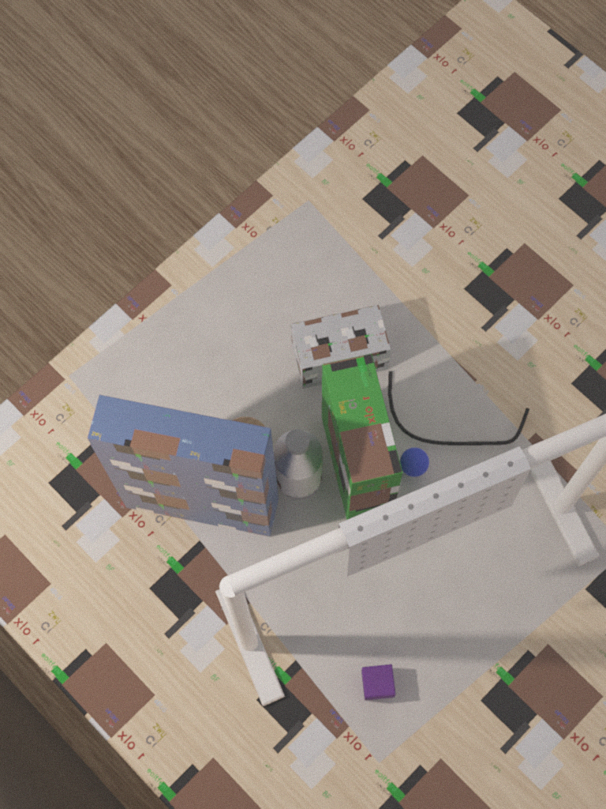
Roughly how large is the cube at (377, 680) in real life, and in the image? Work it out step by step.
Real size ≈ 4.2 cm
Endpoints: (376, 665), (380, 699)
Size in pixels = √((380 - 376)² + (699 - 665)²) = 34 px
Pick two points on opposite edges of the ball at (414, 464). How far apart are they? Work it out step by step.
Real size ≈ 3.9 cm
Endpoints: (414, 447), (414, 476)
Size in pixels = 476 - 447 = 29 px
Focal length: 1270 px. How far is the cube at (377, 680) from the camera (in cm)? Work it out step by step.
Distance = focal length × real size / size in pixels = 1270 × 4.2 / 34 = 156.9 cm
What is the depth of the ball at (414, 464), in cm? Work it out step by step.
Distance = focal length × real size / size in pixels = 1270 × 3.9 / 29 = 170.8 cm
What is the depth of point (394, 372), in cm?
177.4
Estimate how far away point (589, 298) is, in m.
1.808
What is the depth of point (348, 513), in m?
1.647
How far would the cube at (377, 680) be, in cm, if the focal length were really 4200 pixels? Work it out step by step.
Distance = focal length × real size / size in pixels = 4200 × 4.2 / 34 = 518.8 cm
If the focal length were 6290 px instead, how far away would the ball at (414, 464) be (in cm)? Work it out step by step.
Distance = focal length × real size / size in pixels = 6290 × 3.9 / 29 = 845.9 cm
